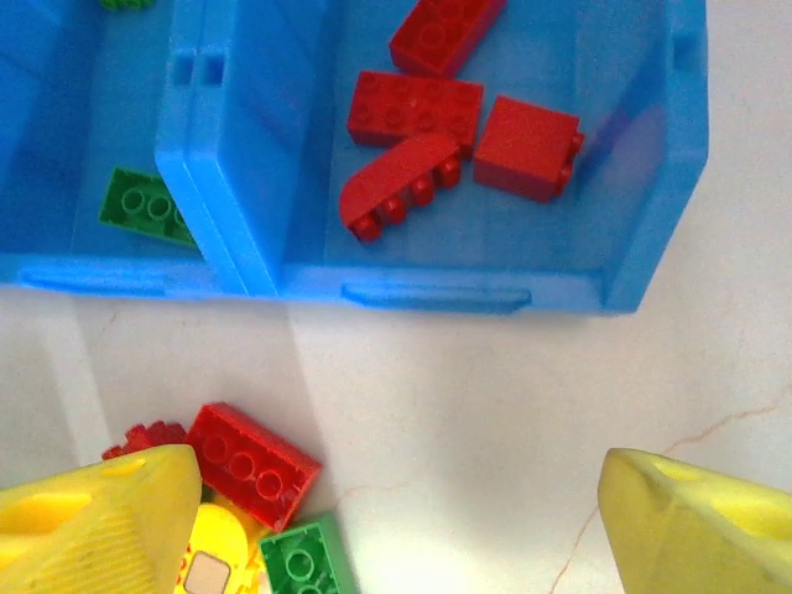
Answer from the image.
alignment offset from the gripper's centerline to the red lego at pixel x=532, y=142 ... 5.9 centimeters right and 3.7 centimeters up
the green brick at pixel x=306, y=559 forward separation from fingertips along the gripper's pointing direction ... 7.5 centimeters
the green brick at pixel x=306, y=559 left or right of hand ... left
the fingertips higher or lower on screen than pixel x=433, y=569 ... higher
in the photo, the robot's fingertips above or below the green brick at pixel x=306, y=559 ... above
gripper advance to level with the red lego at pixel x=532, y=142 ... 15.5 centimeters
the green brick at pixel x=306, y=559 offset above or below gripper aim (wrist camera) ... 13.6 centimeters down
